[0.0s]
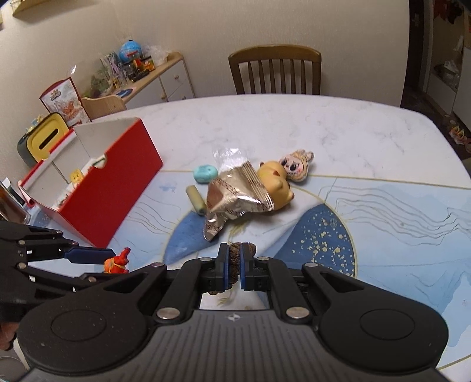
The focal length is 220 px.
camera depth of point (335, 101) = 0.465 m
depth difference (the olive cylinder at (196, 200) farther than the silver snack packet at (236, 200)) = 0.043 m
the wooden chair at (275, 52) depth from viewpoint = 0.870 m
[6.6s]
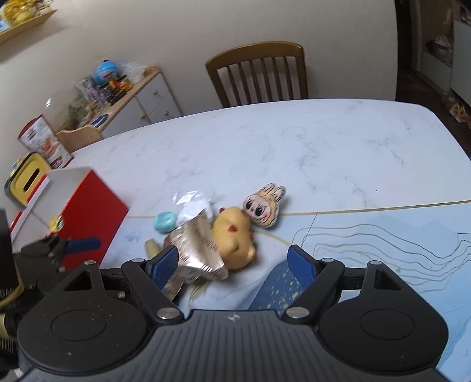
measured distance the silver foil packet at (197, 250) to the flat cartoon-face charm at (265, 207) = 0.093 m
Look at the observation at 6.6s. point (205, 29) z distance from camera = 0.827 m
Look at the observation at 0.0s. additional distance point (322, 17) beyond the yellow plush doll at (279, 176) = 0.460 m
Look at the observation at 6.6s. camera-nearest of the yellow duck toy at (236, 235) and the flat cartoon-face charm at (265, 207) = the yellow duck toy
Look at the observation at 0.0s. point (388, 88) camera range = 0.907 m
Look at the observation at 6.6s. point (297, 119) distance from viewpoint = 0.396 m
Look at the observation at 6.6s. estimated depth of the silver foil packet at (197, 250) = 0.224 m
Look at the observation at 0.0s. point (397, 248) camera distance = 0.219 m
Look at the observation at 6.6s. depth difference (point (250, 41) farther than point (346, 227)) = 0.623 m
